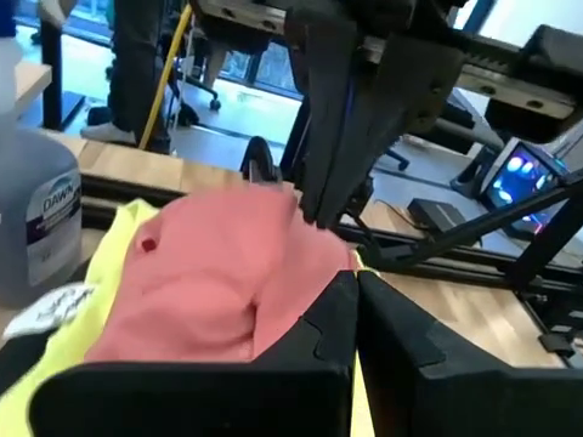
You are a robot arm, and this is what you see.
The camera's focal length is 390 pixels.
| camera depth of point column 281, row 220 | 7.4 in |
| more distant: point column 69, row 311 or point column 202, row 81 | point column 202, row 81 |
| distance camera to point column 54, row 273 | 14.3 in |
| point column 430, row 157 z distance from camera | 127.5 in |
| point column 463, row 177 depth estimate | 115.5 in |
